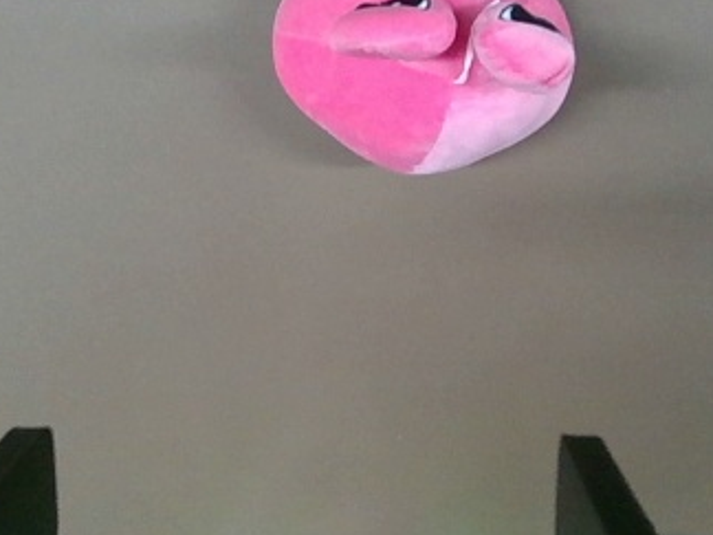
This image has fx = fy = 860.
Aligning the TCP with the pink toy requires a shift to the right.
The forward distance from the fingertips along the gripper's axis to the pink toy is 10 in.
